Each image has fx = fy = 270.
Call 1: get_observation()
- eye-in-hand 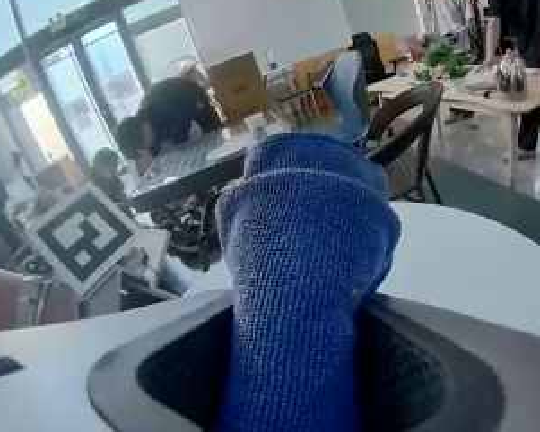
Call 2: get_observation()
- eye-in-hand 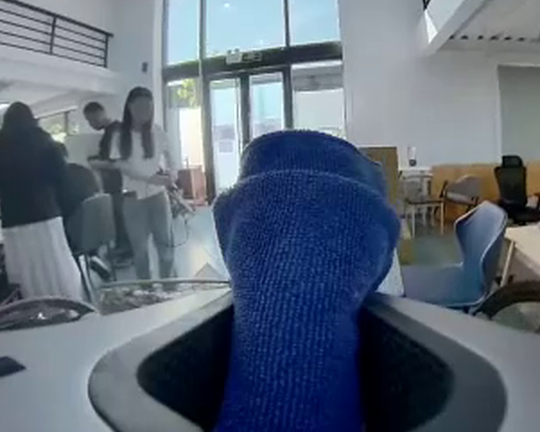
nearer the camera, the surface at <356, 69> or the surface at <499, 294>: the surface at <499, 294>
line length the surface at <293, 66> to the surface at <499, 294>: 4.2 meters
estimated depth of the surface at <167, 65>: 4.7 meters
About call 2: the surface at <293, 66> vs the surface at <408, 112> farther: the surface at <293, 66>
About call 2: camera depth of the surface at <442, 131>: 3.4 meters
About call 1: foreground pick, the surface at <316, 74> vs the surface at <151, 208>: the surface at <151, 208>
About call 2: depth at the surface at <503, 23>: 2.2 meters
